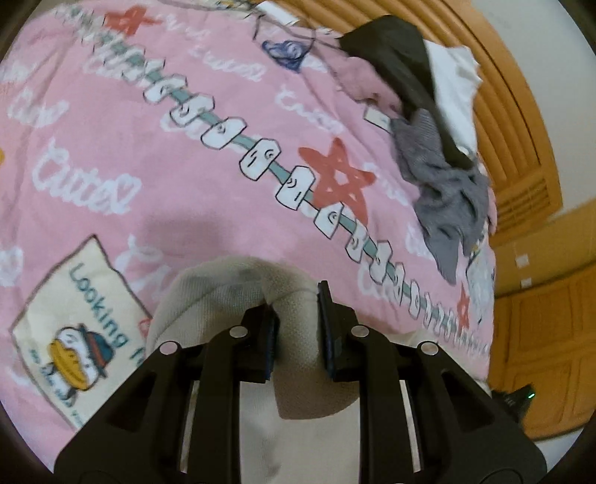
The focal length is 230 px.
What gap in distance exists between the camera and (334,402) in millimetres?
79

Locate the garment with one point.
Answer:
(238, 287)

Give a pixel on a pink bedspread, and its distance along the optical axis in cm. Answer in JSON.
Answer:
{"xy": [157, 123], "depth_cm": 21.6}

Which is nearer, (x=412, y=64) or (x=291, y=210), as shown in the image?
(x=291, y=210)

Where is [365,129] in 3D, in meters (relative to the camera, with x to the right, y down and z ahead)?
(0.134, -0.205, 0.410)

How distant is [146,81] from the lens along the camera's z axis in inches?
8.50

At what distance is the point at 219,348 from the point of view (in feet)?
0.22

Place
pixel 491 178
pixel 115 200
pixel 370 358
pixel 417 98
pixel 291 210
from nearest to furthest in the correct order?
pixel 370 358 → pixel 115 200 → pixel 291 210 → pixel 417 98 → pixel 491 178

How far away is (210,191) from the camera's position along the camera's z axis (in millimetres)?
233

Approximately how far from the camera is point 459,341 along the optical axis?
0.45 metres

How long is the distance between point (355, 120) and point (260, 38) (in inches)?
11.42

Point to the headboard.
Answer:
[522, 123]

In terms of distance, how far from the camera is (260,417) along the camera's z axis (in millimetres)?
151

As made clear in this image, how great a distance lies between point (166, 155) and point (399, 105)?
0.43 meters

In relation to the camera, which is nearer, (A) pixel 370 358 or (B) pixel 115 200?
(A) pixel 370 358

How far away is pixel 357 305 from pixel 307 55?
481 mm

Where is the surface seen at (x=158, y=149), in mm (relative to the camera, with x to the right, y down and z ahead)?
(-157, -93, 210)

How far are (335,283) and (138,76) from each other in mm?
406

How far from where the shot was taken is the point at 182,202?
8.38 inches

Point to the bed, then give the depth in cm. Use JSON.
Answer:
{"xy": [168, 168], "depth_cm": 21.2}

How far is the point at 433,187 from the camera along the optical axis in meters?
0.42
